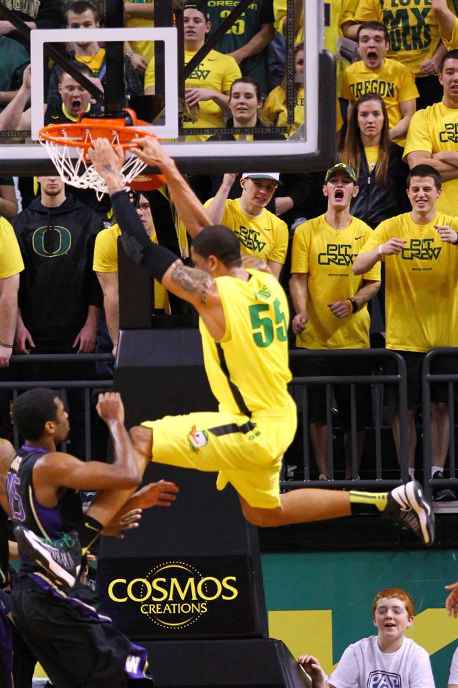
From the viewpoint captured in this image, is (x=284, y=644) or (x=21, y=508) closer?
(x=21, y=508)

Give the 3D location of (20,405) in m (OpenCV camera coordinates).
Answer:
(-1.06, 0.31, 12.36)

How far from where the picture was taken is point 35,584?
12.4m

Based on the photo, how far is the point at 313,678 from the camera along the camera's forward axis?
1602 cm

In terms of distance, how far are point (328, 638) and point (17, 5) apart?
5379mm

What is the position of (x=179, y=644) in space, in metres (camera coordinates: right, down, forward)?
(-0.31, 1.87, 15.20)

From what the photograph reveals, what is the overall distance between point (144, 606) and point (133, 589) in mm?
127

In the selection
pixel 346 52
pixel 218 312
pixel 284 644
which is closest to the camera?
pixel 218 312

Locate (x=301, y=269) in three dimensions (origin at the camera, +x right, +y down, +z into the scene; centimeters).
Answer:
(56, -58, 1901)

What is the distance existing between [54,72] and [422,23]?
293 inches

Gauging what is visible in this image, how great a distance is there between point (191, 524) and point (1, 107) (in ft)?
9.65

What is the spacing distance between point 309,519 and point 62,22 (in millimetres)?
4109

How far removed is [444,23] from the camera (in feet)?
70.1

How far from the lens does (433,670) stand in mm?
18612

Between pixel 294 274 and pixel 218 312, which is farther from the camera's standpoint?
pixel 294 274

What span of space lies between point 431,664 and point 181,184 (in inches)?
275

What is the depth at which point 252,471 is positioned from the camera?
12646 mm

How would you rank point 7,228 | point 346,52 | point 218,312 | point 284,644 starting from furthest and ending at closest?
point 346,52 → point 7,228 → point 284,644 → point 218,312

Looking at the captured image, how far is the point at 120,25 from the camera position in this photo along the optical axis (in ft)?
47.8

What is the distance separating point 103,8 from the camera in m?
14.8

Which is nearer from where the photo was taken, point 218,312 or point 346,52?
point 218,312

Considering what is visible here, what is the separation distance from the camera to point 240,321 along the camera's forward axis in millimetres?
12456

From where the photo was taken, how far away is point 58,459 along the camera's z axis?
1205 centimetres
